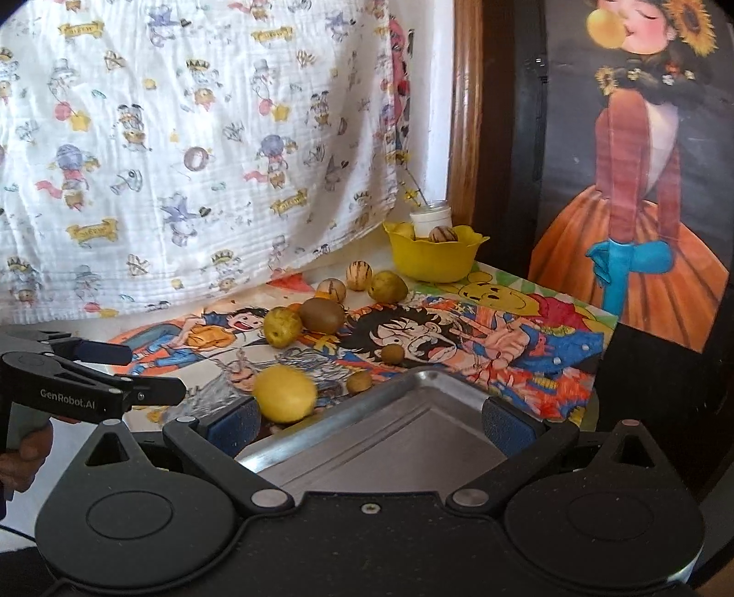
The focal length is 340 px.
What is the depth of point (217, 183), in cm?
41.9
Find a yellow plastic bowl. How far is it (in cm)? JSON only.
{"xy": [421, 260], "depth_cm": 64.6}
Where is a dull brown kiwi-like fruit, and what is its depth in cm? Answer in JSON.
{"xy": [322, 316], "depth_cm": 46.3}
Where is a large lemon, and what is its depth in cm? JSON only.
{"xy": [284, 392], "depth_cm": 29.5}
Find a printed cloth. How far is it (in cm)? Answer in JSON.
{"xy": [189, 150], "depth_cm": 37.2}
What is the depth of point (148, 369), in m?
0.35
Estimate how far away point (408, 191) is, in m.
0.71
